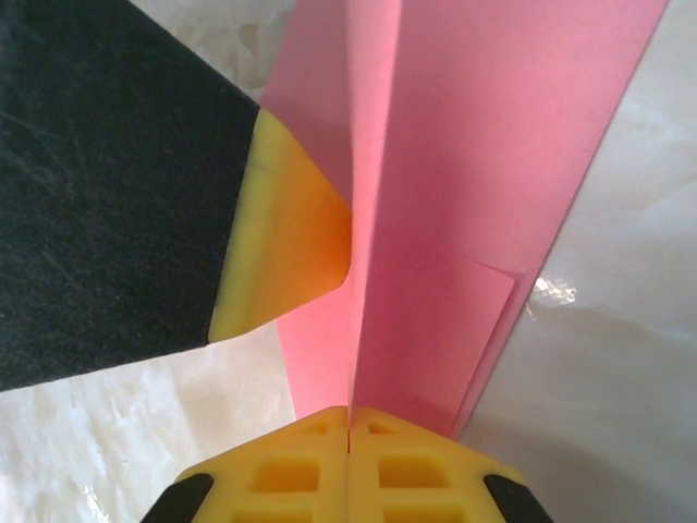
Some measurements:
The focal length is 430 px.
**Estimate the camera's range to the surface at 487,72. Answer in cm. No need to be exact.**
9 centimeters

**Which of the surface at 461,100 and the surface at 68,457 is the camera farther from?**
The surface at 68,457

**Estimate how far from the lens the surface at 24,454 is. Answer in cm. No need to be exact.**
20 centimeters

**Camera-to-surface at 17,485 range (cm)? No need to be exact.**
20 centimeters

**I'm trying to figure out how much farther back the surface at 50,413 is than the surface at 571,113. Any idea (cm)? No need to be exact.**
10 centimeters

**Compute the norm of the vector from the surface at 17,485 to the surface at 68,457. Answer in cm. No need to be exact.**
5 centimeters

